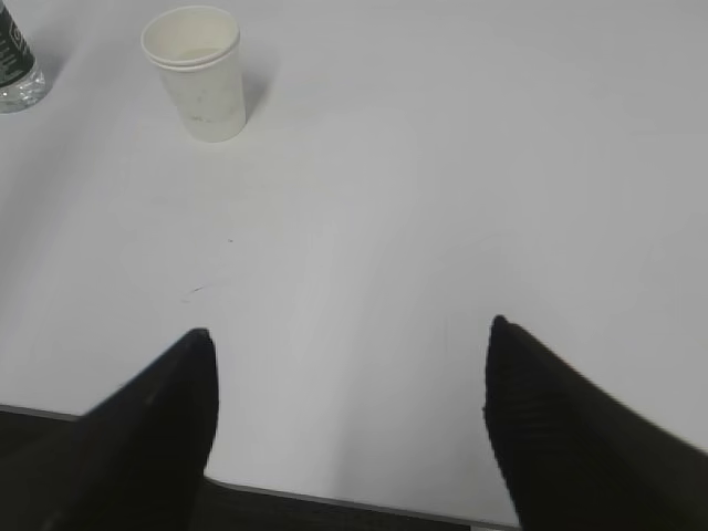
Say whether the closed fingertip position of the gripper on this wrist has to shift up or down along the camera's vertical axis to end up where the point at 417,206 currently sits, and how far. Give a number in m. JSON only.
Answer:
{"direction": "up", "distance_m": 0.056}

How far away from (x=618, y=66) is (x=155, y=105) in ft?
1.39

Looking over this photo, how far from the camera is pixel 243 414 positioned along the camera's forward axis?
1.077ft

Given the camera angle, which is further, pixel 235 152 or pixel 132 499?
pixel 235 152

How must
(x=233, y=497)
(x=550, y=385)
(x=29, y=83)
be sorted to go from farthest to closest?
(x=29, y=83), (x=233, y=497), (x=550, y=385)

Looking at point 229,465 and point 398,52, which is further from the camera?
point 398,52

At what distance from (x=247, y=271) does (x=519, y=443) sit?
0.30 m

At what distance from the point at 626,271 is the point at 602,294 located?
2.9cm

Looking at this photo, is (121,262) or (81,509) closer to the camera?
(81,509)

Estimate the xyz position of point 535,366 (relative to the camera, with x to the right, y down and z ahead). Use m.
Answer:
(0.032, 0.022, 0.098)

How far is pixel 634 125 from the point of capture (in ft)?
1.53

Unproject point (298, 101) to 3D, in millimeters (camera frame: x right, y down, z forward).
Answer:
(-52, -128, 481)

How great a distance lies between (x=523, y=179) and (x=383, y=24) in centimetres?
22.7

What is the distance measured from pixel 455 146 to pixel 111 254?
27.9 centimetres

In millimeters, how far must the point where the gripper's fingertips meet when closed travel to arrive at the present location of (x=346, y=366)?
230

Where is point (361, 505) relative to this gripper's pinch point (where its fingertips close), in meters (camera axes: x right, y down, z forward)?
(0.004, 0.118, 0.181)

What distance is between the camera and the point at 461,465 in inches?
12.33

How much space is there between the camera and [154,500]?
0.283ft

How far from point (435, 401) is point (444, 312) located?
61 millimetres

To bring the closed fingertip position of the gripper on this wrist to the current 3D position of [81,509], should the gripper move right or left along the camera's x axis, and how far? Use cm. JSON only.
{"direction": "left", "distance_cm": 3.1}

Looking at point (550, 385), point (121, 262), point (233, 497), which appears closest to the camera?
point (550, 385)

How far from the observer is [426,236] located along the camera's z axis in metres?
0.40

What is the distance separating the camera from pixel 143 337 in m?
0.35

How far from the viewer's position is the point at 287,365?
345 mm

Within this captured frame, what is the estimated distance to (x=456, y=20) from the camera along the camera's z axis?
0.55 meters

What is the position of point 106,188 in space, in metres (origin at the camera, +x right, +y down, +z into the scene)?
(-0.194, -0.044, 0.424)

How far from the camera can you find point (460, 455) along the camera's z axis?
0.32m
